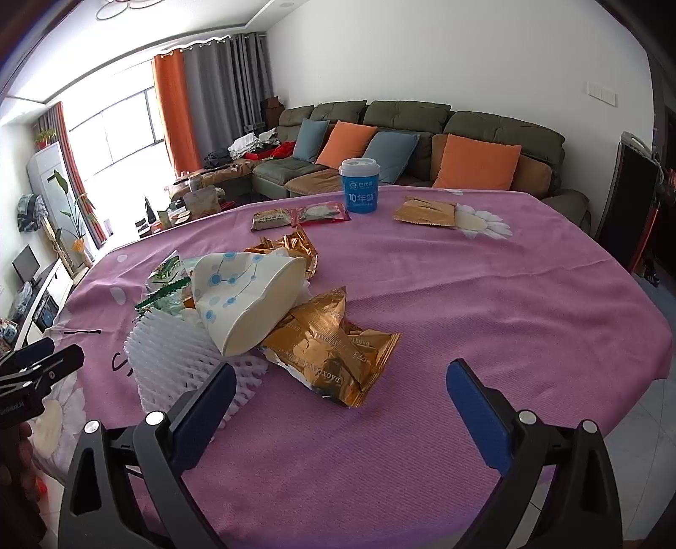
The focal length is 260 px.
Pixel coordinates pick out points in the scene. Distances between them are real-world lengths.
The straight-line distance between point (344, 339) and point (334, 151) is one hundred ninety-two centimetres.
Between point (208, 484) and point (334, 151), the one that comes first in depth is point (208, 484).
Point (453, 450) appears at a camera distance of thirteen centimetres.
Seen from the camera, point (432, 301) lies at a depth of twenty-three centimetres.
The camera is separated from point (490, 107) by one hundred six centimetres.
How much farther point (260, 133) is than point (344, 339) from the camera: two hundred seventy-nine centimetres.
